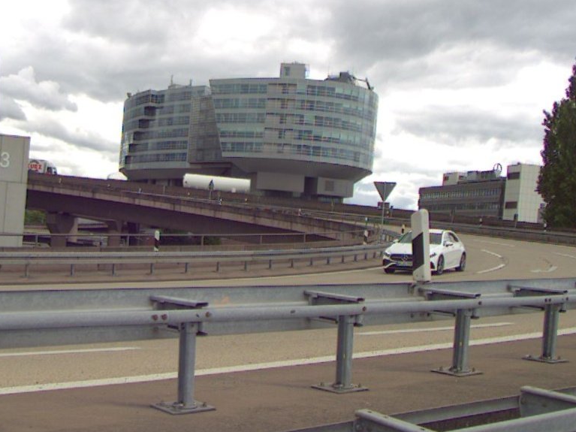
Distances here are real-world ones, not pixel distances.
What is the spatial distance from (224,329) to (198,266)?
17.7 m

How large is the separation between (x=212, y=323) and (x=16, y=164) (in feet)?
203

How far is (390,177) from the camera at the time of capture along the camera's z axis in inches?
1647

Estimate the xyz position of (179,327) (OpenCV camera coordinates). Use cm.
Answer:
(-62, 61, 416)

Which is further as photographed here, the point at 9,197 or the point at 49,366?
the point at 9,197

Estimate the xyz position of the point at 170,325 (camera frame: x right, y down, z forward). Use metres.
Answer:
(-0.69, 0.62, 4.31)

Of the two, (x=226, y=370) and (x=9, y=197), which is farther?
(x=9, y=197)

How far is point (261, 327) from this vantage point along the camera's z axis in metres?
5.16

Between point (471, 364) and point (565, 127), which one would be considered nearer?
point (471, 364)

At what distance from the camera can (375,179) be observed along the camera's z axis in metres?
41.8

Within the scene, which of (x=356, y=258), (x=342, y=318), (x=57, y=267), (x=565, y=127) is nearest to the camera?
(x=342, y=318)

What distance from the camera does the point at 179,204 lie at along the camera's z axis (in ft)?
248

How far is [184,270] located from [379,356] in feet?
50.5

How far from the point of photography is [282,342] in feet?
24.9

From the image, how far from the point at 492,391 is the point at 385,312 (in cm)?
105

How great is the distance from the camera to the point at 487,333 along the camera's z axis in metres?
9.10

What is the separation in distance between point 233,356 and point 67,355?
1.48m

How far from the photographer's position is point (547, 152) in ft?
197

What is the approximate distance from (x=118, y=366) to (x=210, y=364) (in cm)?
80

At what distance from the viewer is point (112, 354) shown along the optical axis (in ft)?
20.8

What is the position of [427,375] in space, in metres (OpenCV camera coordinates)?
(1.00, 1.14, 5.83)

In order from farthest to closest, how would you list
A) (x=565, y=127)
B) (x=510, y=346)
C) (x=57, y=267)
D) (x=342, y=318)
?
(x=565, y=127) → (x=57, y=267) → (x=510, y=346) → (x=342, y=318)

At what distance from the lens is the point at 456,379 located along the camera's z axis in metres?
5.65
